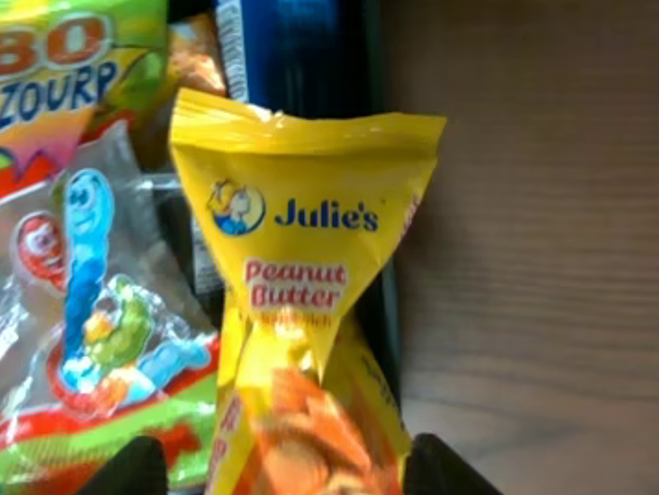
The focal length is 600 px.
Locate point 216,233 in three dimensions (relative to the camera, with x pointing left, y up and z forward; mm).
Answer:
(26, 3, 135)

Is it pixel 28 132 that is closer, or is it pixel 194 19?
pixel 28 132

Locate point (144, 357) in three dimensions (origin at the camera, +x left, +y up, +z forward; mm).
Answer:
(49, -29, 156)

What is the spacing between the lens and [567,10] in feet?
0.732

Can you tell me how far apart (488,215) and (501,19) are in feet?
0.233

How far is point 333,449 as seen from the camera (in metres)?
0.140

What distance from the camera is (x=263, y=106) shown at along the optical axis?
18.4 cm

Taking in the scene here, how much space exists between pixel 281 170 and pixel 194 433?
77 mm

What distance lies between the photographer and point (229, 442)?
14.5 centimetres

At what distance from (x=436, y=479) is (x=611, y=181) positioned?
0.606 feet

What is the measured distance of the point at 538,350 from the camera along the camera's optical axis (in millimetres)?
241

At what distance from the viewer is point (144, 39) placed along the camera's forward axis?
17.6 centimetres

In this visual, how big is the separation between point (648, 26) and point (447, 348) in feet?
0.449

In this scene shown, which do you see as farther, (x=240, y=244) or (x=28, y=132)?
(x=28, y=132)

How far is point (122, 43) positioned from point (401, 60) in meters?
0.103

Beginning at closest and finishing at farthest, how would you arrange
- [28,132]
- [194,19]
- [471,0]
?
[28,132], [194,19], [471,0]

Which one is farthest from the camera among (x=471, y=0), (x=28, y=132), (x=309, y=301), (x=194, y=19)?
(x=471, y=0)

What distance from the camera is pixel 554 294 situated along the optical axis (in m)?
0.237

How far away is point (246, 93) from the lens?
185 mm

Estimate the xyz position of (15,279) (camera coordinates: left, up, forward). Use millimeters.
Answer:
(85, -9, 155)

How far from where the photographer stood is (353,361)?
0.486 ft

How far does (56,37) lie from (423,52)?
128 millimetres
